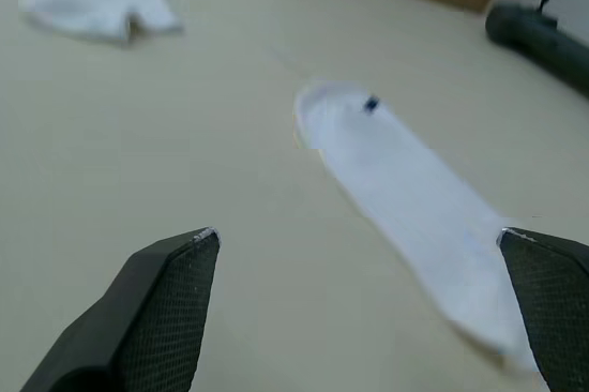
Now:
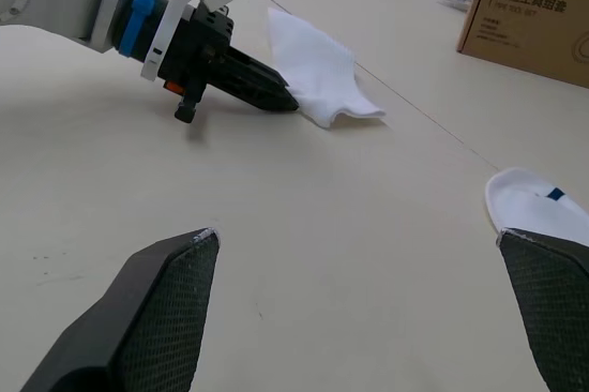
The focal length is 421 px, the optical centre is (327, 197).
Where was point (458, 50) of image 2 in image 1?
out of view
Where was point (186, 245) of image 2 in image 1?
on the gripper
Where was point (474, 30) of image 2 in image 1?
out of view
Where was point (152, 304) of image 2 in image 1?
on the gripper
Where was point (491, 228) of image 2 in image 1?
[302, 143]
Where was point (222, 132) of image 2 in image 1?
out of view
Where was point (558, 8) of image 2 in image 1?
out of view
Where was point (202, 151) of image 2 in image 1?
out of view
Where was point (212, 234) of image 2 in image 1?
on the gripper
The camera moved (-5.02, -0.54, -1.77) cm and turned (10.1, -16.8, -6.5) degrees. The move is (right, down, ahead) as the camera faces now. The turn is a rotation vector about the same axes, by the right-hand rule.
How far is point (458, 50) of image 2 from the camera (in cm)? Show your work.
Same point in image 1: out of view, so can't triangulate
Depth ~ 63.0 cm
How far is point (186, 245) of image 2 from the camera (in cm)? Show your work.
Same point in image 1: it moves with the camera, so can't triangulate
Depth ~ 8.3 cm
